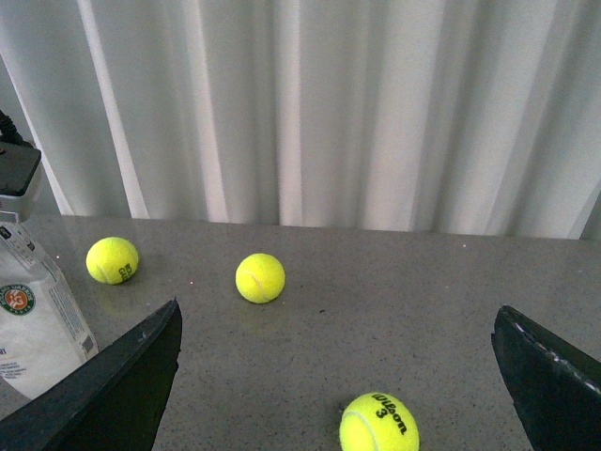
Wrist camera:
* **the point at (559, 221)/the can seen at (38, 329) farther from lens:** point at (559, 221)
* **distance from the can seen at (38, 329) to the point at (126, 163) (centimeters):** 42.4
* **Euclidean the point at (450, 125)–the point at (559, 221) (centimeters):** 27.7
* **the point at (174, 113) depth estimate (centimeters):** 63.5
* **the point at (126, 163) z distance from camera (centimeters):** 65.5
